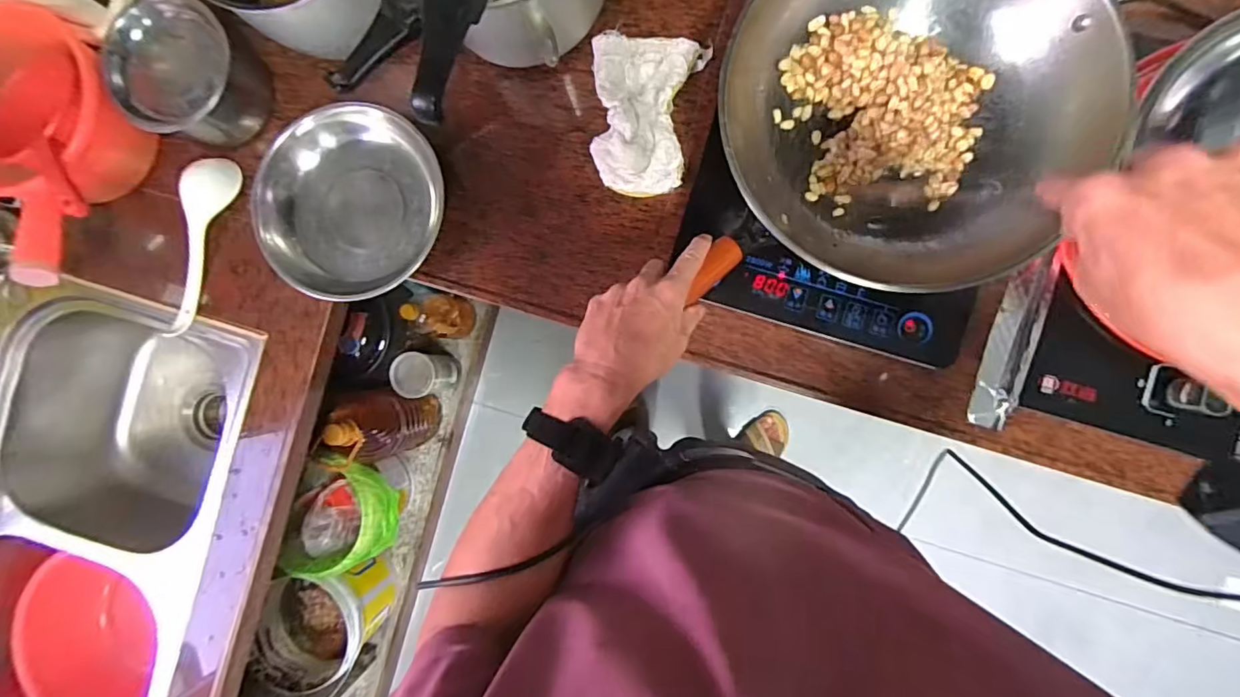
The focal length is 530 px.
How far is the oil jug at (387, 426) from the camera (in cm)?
122.9
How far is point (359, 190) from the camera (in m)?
0.61
